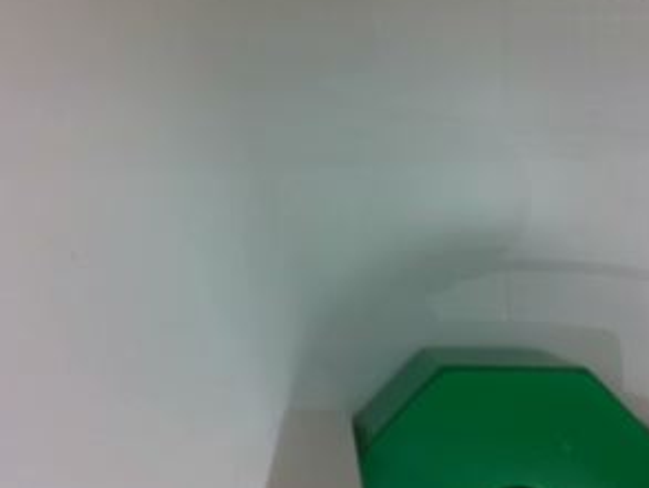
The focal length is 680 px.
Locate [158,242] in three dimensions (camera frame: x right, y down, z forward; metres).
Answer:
(-0.037, 0.000, 0.152)

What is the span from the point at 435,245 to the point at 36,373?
0.304 feet

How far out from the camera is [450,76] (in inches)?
6.11

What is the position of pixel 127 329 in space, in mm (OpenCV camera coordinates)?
(-44, 19, 152)

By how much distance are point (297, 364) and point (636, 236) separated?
8.3 cm

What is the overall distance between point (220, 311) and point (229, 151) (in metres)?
0.04

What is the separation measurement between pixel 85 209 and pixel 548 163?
10.5cm

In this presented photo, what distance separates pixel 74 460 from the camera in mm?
151

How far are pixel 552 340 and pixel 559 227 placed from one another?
0.085 ft

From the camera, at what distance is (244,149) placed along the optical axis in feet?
0.50

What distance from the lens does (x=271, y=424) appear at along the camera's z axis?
0.15 metres

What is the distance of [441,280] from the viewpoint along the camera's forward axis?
154 mm

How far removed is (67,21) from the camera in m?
0.15

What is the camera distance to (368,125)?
0.15 meters

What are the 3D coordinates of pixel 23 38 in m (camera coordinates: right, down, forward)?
(-0.066, -0.045, 0.153)

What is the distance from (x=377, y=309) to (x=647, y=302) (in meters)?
0.06

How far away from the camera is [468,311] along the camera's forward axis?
154 millimetres

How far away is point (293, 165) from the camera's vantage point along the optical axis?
154mm
